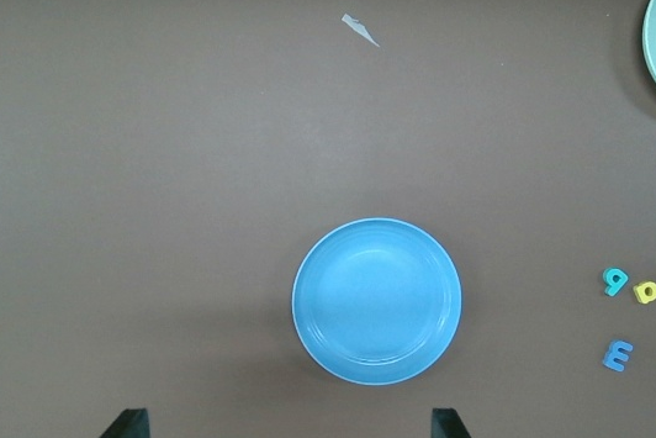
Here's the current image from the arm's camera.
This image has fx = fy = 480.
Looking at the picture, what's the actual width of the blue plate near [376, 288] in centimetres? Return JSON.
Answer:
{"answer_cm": 19.5}
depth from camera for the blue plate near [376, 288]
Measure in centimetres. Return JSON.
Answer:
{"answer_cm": 57.1}
